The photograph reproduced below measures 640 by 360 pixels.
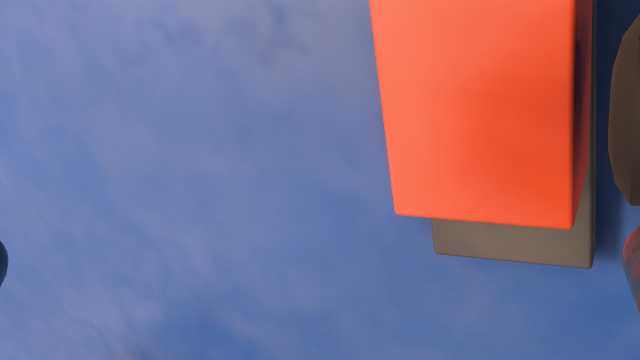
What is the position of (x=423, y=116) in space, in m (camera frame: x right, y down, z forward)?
(0.035, -0.021, 0.200)

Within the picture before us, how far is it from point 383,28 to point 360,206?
141 millimetres

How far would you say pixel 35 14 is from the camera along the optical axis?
36.8cm

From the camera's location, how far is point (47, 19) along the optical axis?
0.36 meters

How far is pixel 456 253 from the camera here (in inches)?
11.13

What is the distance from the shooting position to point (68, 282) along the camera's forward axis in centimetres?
48.3

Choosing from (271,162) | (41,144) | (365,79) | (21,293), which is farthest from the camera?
(21,293)

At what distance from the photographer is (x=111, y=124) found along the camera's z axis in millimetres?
379

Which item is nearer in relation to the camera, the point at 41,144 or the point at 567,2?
the point at 567,2

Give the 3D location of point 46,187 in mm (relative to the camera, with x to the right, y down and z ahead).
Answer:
(-201, 6, 440)

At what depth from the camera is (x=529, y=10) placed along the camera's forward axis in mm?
171

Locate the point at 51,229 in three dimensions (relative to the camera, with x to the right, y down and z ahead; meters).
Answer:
(-0.207, 0.038, 0.461)

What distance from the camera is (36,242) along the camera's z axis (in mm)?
479

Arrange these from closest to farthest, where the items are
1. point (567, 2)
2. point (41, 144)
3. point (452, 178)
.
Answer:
point (567, 2), point (452, 178), point (41, 144)

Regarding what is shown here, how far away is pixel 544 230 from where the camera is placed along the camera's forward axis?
0.26 meters

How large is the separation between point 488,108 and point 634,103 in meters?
0.05

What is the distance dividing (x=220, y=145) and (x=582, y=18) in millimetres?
215

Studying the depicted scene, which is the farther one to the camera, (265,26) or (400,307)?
(400,307)

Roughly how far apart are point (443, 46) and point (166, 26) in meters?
0.19

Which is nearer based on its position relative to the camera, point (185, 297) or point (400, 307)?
point (400, 307)

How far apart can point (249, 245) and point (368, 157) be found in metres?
0.11

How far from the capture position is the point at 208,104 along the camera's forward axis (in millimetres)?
336

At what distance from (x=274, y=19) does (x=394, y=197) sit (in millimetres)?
124
